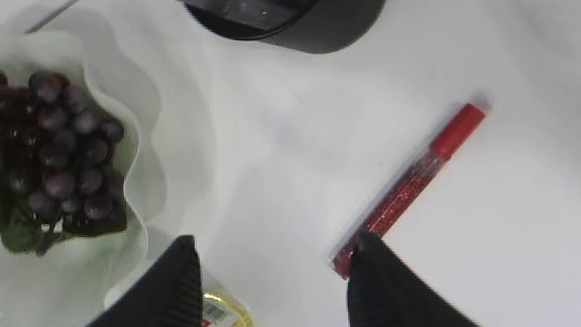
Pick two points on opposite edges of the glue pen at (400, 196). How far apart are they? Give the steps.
True span ≈ 12.8 cm
Opposite edges: (336, 271), (478, 108)
Span in the image = sqrt((478 - 336)^2 + (271 - 108)^2) = 216 px
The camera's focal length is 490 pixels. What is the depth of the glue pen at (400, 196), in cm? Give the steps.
Depth = focal length * true span / span in the image = 490 * 12.8 / 216 = 29.0 cm
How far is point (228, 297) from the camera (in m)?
0.356
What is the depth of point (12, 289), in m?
0.392
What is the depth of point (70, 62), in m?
0.351
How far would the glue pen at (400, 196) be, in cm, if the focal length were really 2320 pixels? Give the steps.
Depth = focal length * true span / span in the image = 2320 * 12.8 / 216 = 137.5 cm
